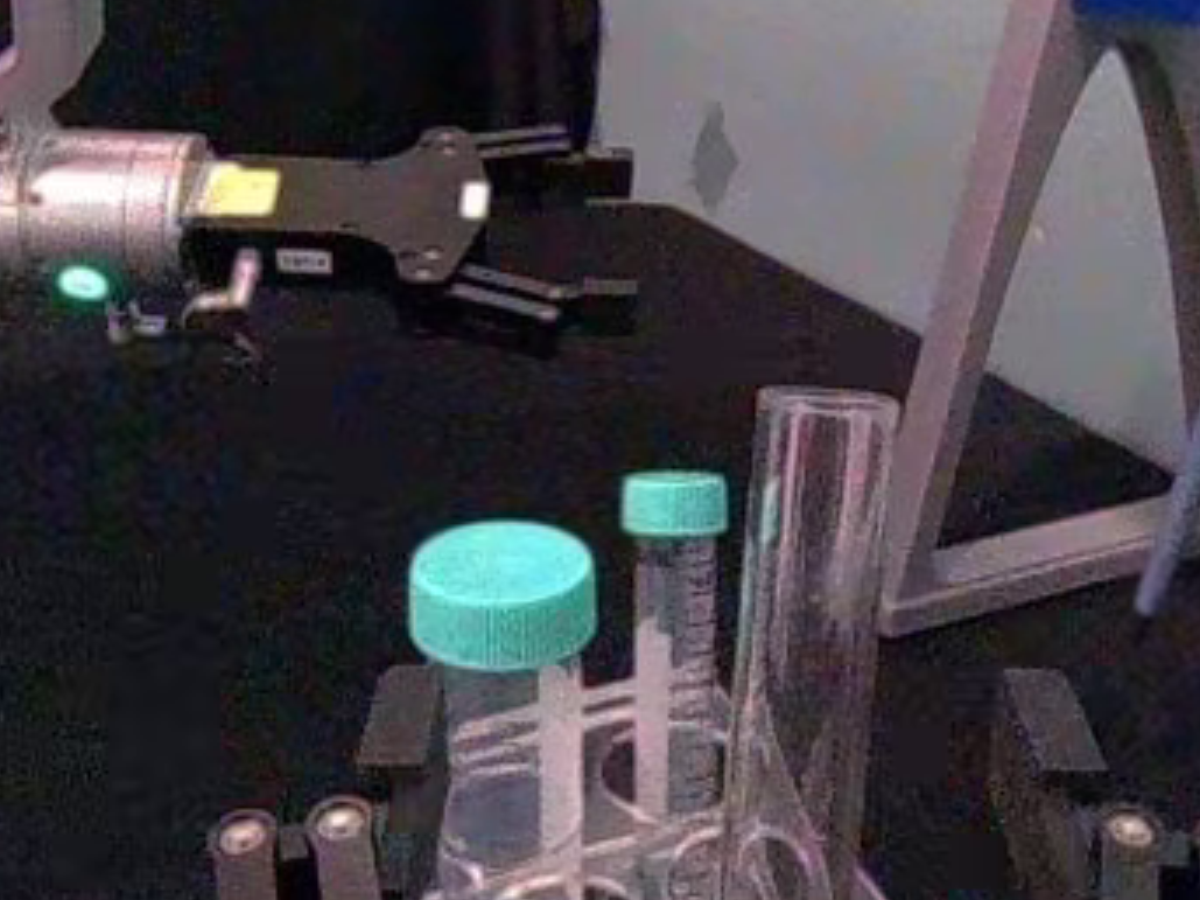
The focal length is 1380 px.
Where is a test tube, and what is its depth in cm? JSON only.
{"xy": [673, 509], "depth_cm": 27.9}
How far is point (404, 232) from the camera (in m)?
0.45
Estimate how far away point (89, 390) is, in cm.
68.0
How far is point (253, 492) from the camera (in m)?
0.57
